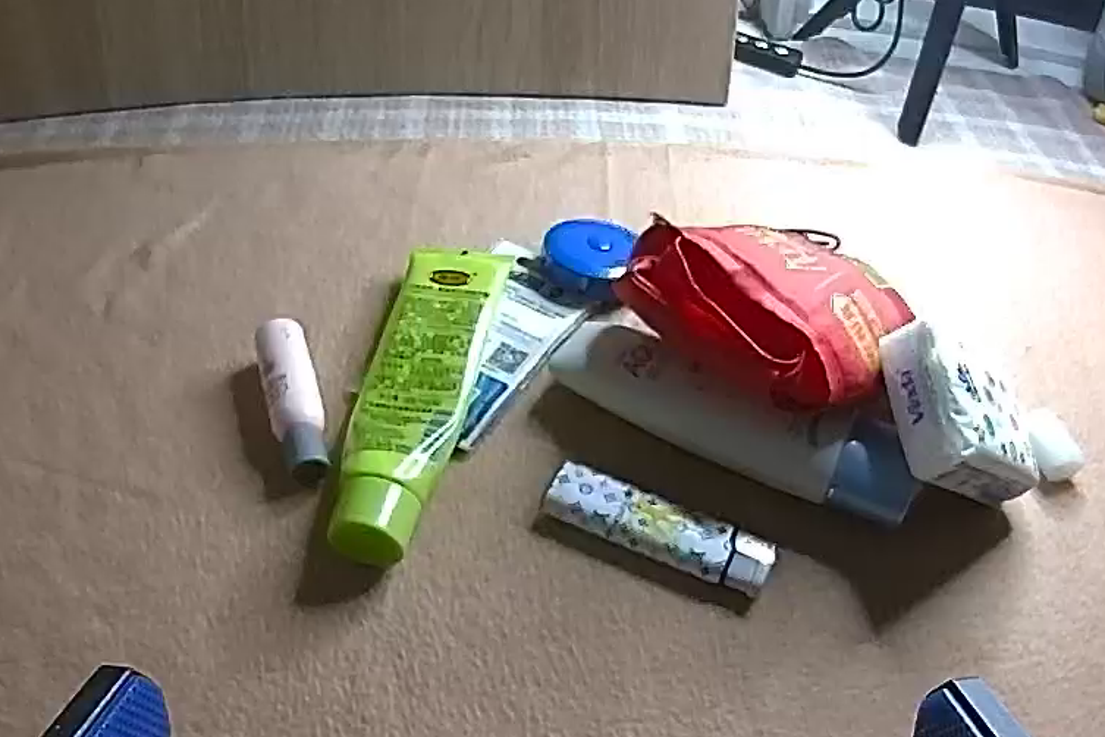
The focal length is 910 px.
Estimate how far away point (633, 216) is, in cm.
43.1
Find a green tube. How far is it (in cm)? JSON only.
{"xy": [429, 353], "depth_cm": 34.5}
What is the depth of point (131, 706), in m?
0.10
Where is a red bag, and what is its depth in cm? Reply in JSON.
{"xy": [778, 313], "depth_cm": 30.0}
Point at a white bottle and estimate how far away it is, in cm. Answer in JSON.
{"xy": [844, 458], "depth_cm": 30.5}
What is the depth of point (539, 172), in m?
0.45
